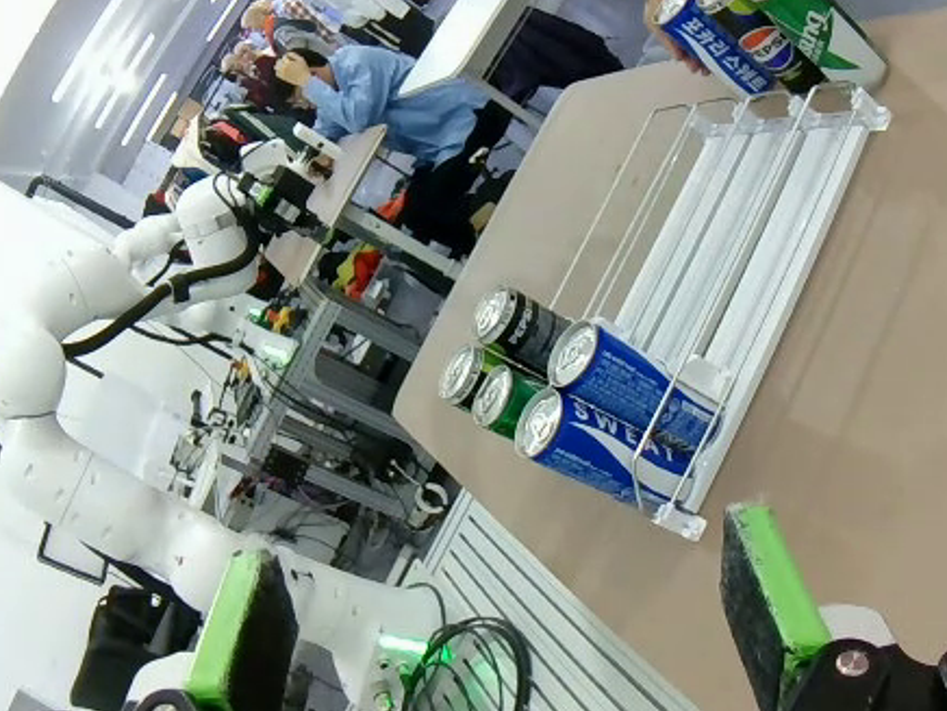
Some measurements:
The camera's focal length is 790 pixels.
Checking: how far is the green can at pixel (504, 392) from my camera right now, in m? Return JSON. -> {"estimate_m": 0.604}
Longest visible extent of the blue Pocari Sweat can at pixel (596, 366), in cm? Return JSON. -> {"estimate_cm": 12.9}
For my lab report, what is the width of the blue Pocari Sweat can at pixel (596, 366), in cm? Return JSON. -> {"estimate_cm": 4.6}
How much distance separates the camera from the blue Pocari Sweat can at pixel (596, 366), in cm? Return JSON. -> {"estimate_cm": 53.2}
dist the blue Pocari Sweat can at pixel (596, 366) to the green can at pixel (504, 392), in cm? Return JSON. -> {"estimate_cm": 10.1}
